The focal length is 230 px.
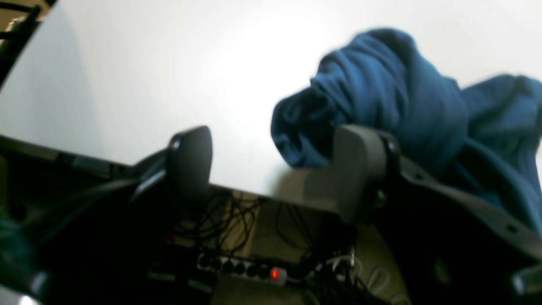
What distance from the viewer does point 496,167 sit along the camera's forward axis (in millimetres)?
172

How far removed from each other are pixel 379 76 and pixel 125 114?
0.803 ft

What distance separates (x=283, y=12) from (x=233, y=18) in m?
0.064

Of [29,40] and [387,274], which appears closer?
[29,40]

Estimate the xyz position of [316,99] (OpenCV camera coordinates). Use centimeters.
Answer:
(2.7, -3.7, 15.3)

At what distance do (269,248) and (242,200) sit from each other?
8.19 inches

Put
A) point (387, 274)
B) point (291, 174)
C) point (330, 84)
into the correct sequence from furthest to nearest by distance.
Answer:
point (387, 274)
point (291, 174)
point (330, 84)

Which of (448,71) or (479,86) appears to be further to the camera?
(448,71)

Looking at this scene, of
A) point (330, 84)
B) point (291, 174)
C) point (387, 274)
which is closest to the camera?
point (330, 84)

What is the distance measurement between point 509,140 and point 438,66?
126mm

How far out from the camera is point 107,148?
22.9cm

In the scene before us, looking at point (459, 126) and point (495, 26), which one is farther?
point (495, 26)

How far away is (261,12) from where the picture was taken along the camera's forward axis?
293 millimetres

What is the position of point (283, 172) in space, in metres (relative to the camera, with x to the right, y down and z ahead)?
(0.007, 0.017, 0.225)

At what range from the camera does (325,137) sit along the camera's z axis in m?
0.160

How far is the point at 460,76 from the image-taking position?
0.269 meters

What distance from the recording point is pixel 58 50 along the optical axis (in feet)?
0.875

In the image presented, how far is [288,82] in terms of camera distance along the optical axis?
0.852 ft

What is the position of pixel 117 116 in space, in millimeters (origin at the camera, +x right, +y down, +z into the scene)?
(-166, -40, 241)

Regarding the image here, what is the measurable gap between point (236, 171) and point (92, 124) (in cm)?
16.0

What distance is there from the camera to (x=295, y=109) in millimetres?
158

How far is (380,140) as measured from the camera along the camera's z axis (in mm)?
81

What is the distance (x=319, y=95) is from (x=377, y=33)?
80 millimetres
